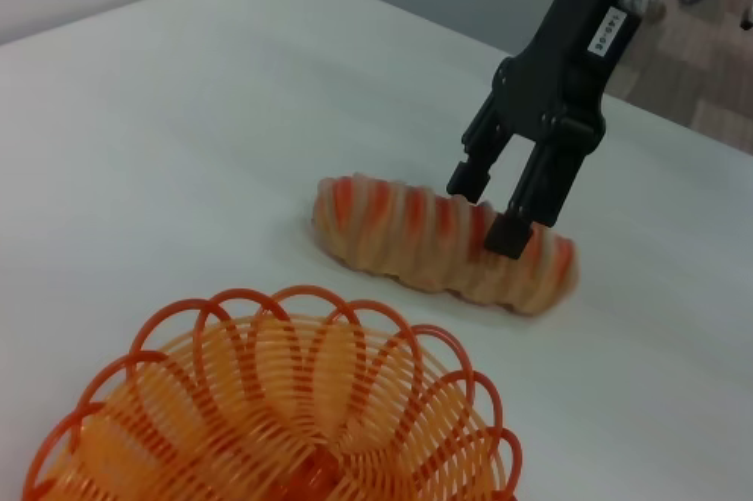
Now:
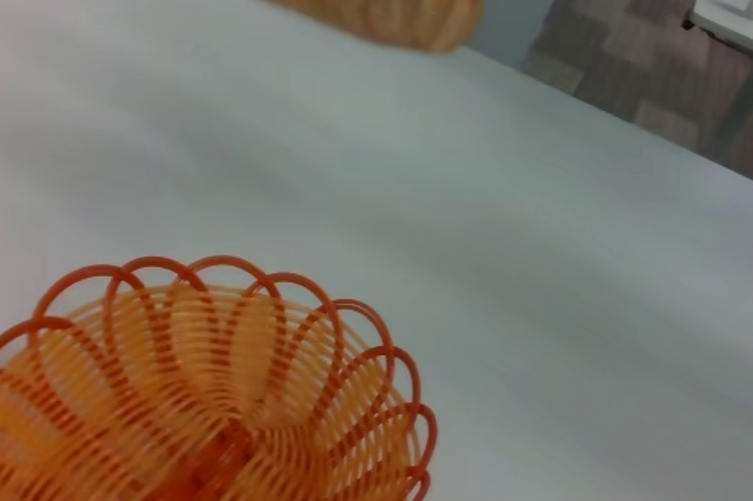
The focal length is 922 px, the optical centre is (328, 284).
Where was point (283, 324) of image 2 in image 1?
[362, 350]
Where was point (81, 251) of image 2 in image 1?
[163, 281]
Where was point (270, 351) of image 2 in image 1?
[351, 377]
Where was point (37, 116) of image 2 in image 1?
[115, 149]
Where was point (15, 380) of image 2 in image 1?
[117, 412]
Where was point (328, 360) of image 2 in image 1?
[408, 385]
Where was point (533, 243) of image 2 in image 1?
[602, 258]
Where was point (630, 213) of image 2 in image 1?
[699, 224]
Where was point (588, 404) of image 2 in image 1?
[666, 422]
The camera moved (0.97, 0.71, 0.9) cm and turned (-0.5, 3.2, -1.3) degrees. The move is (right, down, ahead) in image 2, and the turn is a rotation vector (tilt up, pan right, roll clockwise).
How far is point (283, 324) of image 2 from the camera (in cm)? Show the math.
Match in image 1: (362, 350)
Lens distortion: small
Corrected for the turn = (362, 350) rotated by (0.5, -3.2, 1.3) degrees = (309, 342)
Shift in x = 309 - 283 = 26 px
Pixels from centre = 309 - 328 = -19 px
Depth = (focal length × move right - pixels from centre × move ahead) / shift = (922 × 0.97 - (-19) × 0.9) / 26 = (894.34 - (-17.1)) / 26 = 911.44 / 26 = 35.1 cm
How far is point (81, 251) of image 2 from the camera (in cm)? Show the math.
Match in image 1: (163, 281)
Lens distortion: small
Corrected for the turn = (163, 281) rotated by (0.5, -3.2, 1.3) degrees = (109, 268)
Shift in x = 109 - 81 = 28 px
Pixels from centre = 109 - 328 = -219 px
Depth = (focal length × move right - pixels from centre × move ahead) / shift = (922 × 0.97 - (-219) × 0.9) / 28 = (894.34 - (-197.1)) / 28 = 1091.44 / 28 = 39.0 cm
